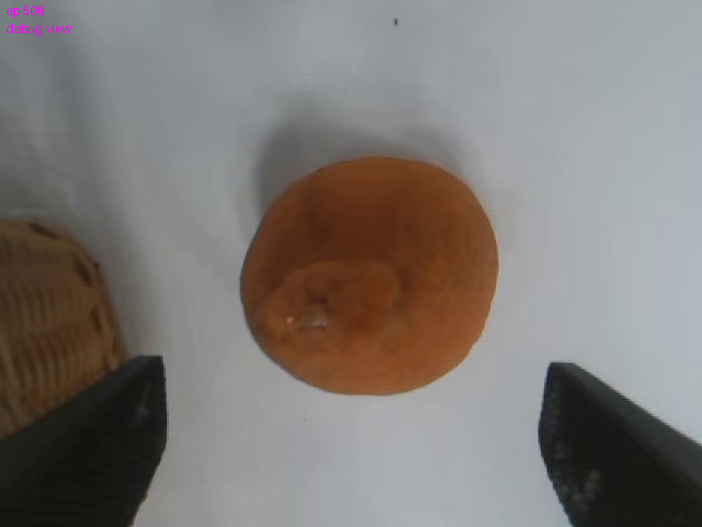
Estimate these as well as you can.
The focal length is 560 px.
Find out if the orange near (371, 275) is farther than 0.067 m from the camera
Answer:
Yes
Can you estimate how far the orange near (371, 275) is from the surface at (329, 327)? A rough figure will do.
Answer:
0.02 m
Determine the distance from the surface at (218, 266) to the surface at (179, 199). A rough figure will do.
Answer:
Just about 0.03 m.
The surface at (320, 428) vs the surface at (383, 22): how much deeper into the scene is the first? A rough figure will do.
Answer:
Just about 0.03 m.
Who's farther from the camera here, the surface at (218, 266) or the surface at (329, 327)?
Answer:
The surface at (218, 266), I'd say.
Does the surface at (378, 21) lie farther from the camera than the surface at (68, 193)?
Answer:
No
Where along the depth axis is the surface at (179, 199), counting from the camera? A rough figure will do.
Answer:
Approximately 0.24 m.
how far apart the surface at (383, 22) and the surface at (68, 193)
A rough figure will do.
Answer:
I get 0.15 m.
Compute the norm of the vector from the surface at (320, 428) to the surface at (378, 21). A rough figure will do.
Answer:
Somewhere around 0.16 m.
